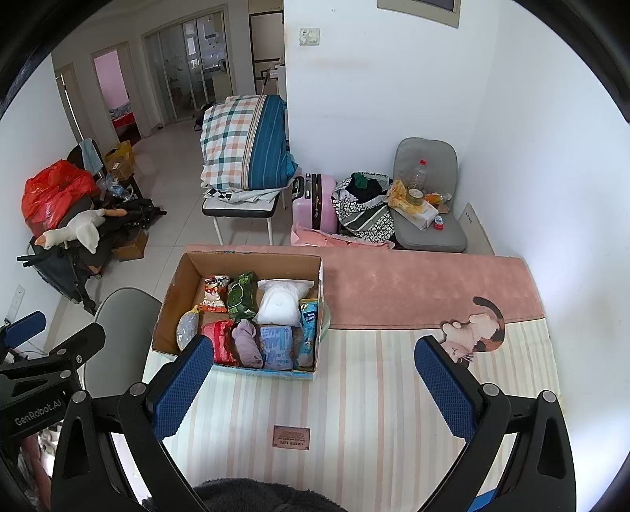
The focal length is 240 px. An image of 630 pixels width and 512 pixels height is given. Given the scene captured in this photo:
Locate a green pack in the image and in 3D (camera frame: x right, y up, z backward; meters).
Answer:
(241,295), at (-0.169, -0.068, -0.544)

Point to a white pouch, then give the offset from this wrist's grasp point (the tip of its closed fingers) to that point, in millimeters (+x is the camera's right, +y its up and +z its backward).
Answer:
[279,301], offset (-77, -41, -398)

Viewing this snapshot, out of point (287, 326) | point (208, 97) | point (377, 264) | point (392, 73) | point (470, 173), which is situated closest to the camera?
point (287, 326)

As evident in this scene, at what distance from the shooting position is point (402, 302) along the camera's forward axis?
0.59m

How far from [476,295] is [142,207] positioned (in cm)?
229.5

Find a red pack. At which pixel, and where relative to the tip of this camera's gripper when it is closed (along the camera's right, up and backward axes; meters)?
(220, 338), offset (-0.208, -0.124, -0.362)

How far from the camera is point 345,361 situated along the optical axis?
1.677 ft

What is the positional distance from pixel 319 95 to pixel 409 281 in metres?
0.99

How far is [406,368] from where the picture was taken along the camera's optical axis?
0.49 meters

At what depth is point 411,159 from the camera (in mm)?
1140

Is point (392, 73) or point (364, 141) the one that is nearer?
point (392, 73)

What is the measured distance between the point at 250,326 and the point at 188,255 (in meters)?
0.25

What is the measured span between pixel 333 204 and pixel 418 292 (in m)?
0.71

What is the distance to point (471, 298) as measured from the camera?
593 mm

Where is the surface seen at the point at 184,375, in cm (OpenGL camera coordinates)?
(-5.2, -4.3, -7.9)

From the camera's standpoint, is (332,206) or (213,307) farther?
(332,206)

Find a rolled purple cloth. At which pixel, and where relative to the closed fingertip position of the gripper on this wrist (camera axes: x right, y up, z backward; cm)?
(248, 344), offset (-14.1, -13.3, -35.8)

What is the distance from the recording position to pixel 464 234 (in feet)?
3.73

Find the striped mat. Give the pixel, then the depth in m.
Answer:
[374,394], 0.465 m

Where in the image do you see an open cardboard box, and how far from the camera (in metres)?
(169, 291), 0.489 metres

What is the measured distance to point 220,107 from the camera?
1.15 meters

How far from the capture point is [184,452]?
14.43 inches

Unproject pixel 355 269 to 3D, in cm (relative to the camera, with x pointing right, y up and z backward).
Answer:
(11.4, -1.0, -65.2)
